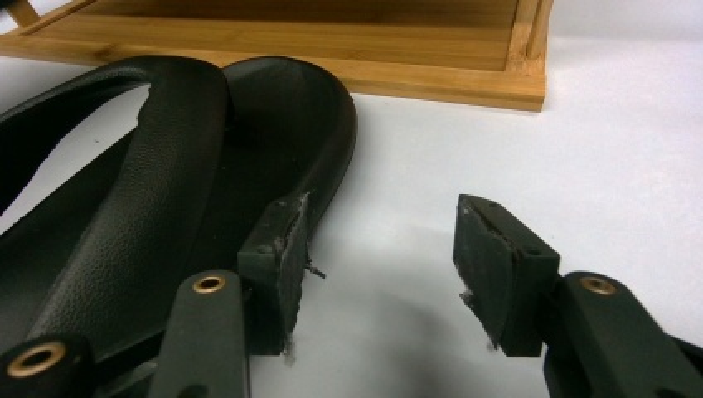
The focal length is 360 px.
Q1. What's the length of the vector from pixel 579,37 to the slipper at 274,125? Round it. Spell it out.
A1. twenty centimetres

